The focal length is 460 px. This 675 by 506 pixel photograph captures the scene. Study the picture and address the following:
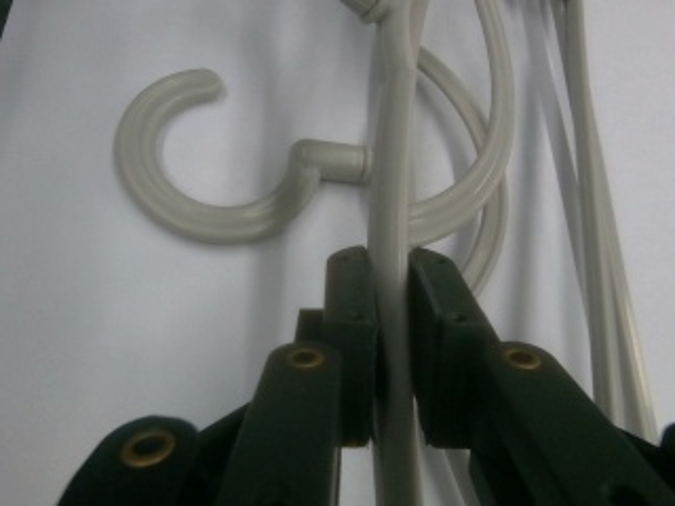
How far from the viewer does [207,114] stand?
0.535ft

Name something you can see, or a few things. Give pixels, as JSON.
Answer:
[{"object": "pale hanger", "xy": [393, 211]}]

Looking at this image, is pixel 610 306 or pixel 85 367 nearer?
pixel 85 367

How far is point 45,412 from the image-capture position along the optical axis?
0.122 m

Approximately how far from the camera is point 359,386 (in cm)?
7.6

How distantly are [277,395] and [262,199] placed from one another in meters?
0.101

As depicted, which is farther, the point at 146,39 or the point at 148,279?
the point at 146,39

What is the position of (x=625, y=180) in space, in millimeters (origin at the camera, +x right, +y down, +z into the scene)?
(140, -35, 219)

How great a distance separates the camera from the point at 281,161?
0.166 m

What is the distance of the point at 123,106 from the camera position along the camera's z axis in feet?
0.507

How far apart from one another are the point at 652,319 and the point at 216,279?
0.185 metres

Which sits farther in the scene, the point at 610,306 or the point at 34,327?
the point at 610,306

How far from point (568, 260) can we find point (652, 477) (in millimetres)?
161

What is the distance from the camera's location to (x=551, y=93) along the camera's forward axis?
0.222 metres

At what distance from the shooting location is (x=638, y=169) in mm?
225

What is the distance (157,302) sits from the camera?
13.9 centimetres

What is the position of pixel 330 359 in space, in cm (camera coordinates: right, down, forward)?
(-0.1, 1.6, 7.0)

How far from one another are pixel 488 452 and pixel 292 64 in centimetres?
15.9
